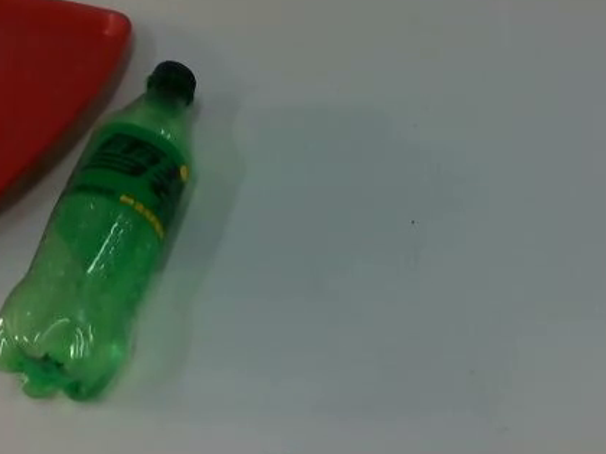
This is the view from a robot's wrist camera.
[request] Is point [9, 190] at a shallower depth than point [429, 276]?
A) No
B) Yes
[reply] A) No
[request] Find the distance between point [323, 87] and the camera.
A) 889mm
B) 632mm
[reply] B) 632mm
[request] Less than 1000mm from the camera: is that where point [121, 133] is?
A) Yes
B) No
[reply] A) Yes
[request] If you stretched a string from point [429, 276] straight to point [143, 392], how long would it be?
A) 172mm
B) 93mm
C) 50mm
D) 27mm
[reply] A) 172mm
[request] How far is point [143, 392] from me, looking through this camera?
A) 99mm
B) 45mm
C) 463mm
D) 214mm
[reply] C) 463mm
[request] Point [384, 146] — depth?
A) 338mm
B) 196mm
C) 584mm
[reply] C) 584mm
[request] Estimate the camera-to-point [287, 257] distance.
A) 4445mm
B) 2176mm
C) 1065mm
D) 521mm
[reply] D) 521mm
